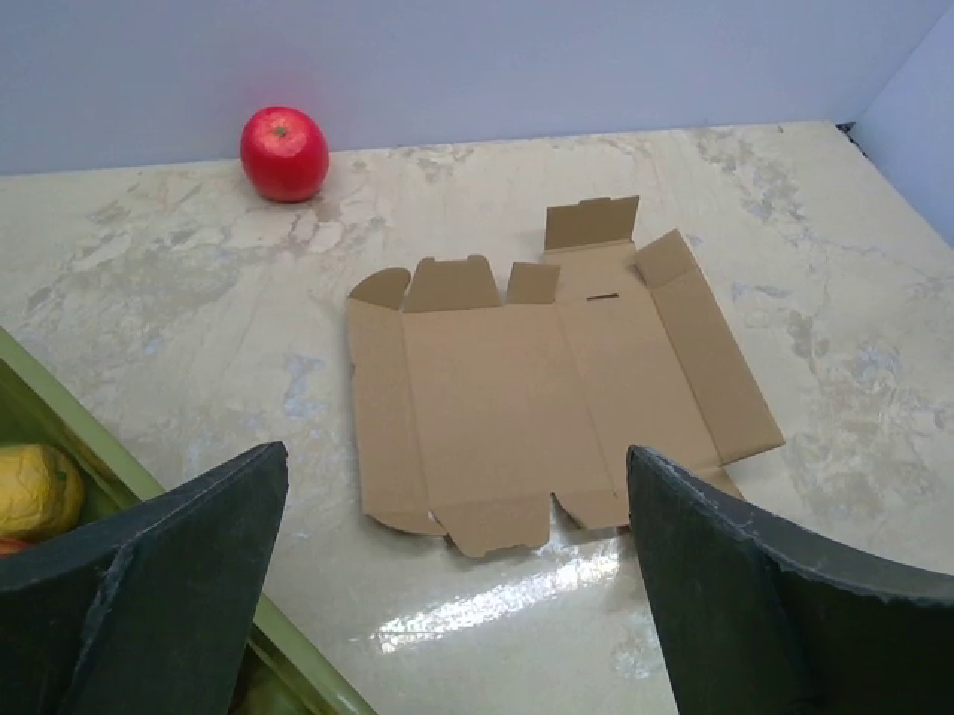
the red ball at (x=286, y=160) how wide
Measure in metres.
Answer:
0.073 metres
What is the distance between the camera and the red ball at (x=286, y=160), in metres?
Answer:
0.491 metres
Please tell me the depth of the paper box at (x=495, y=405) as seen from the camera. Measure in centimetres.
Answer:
46.0 centimetres
